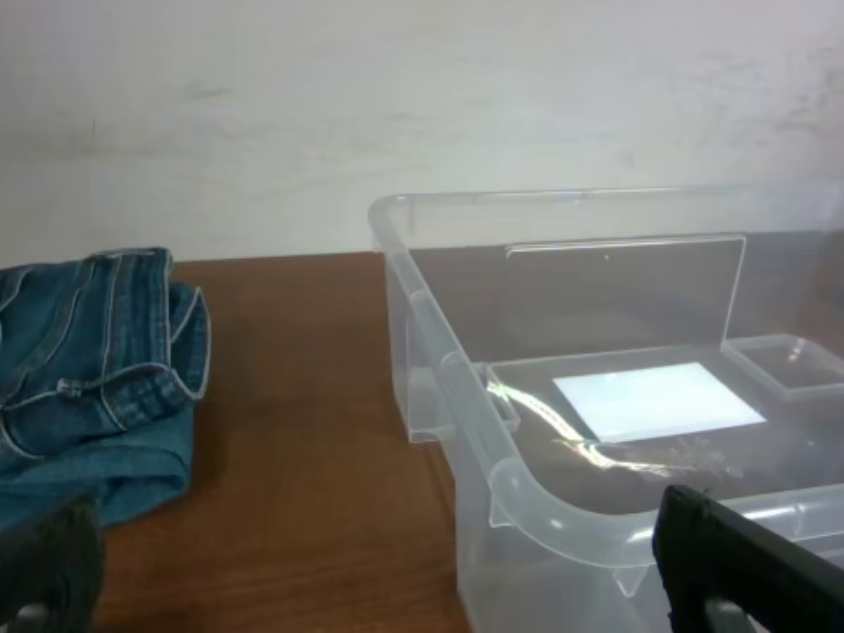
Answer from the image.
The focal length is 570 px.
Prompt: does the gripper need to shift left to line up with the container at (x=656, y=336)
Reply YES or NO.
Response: NO.

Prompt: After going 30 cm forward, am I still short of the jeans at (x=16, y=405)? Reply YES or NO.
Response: NO.

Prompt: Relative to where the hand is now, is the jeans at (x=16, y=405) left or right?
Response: Left.

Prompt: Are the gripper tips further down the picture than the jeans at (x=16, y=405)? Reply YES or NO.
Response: YES.

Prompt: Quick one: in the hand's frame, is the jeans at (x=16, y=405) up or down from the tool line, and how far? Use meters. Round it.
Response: Down 0.09 m.

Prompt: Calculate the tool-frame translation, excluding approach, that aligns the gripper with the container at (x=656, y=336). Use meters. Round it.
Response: Right 0.22 m, down 0.14 m.

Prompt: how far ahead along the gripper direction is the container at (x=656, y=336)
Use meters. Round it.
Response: Approx. 0.33 m.

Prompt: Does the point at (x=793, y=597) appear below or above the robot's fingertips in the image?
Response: Below.

